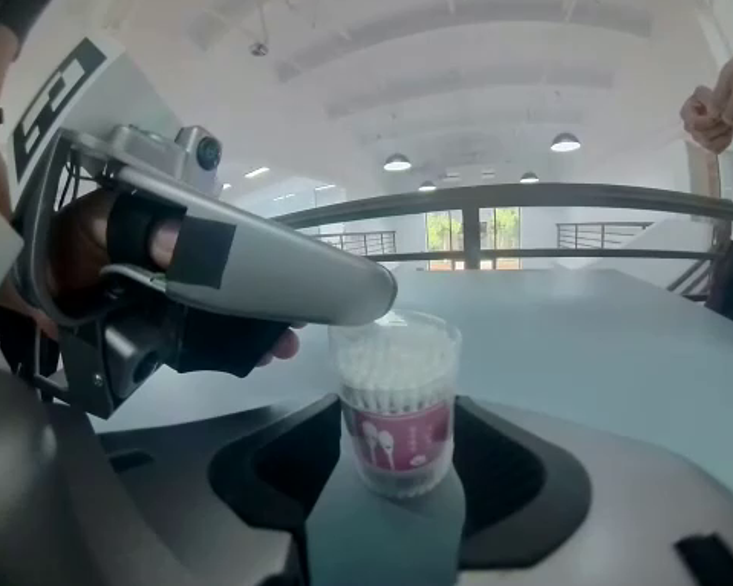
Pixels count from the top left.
Q: distance from the swab container at (398, 409) to pixel (514, 322) (m)? Format: JSON
A: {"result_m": 0.27}
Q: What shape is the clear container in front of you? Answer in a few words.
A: Round and roughly cylindrical
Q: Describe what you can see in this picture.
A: A clear container of cotton swabs with a pink label stands in front of the gripper on a pale table, with a hand in a grey device beside it and a bright, white-walled room with railings and hanging lamps behind.
Q: Looking at this photo, is pixel (482, 334) or the swab container at (398, 409) farther from where the picture was taken? Format: JSON
A: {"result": "pixel (482, 334)"}
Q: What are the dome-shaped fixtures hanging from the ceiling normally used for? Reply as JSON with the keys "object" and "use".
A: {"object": "hanging lamps", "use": "lighting the room"}
